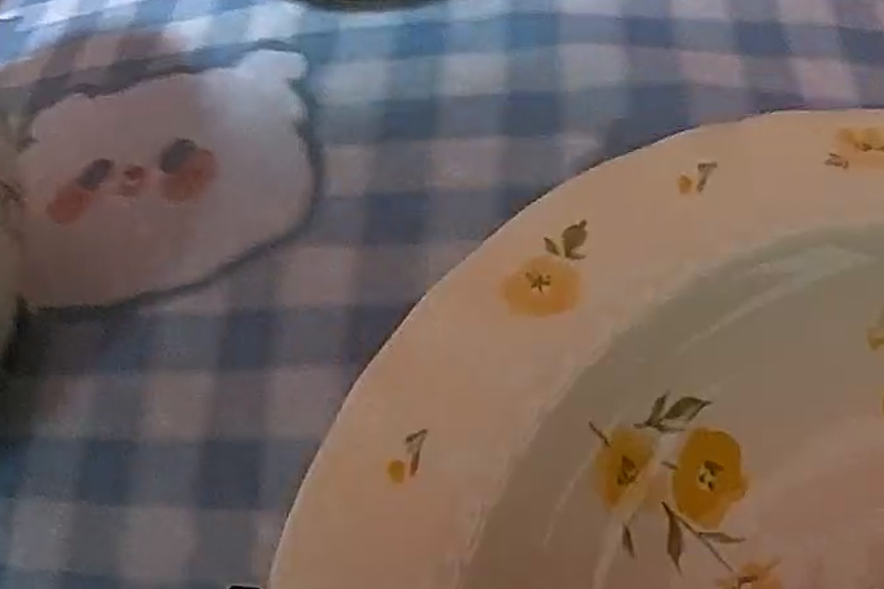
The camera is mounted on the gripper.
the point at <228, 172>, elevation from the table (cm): 0
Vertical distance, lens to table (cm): 14
